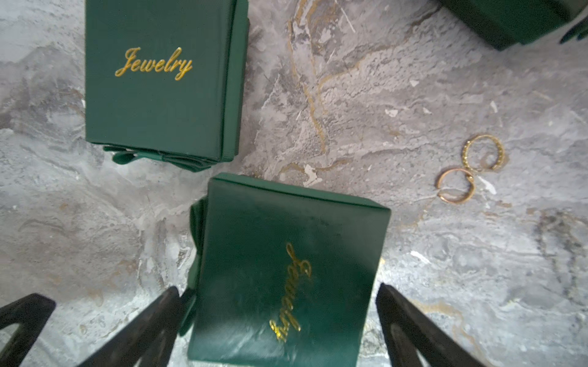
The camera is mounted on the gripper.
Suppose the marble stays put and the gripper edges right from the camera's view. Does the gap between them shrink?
yes
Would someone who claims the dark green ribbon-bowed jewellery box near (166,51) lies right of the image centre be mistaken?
yes
